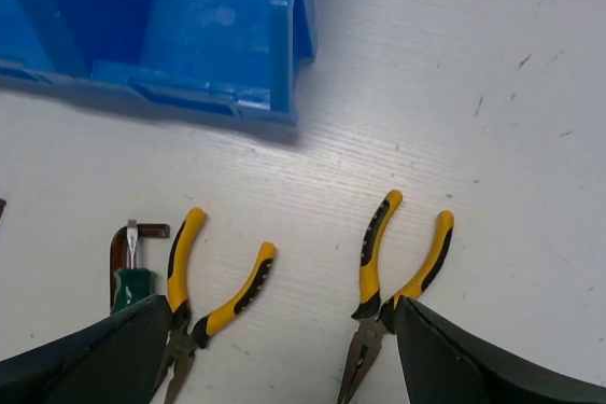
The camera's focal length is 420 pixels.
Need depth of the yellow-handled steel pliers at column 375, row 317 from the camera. Estimated at 31 cm.
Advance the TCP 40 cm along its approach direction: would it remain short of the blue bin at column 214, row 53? No.
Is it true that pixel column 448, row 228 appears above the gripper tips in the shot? Yes.
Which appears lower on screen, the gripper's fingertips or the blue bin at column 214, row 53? In the picture, the gripper's fingertips appear lower than the blue bin at column 214, row 53.
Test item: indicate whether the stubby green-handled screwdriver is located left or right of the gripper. Looks like left.
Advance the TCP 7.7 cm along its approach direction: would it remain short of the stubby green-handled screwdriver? Yes.
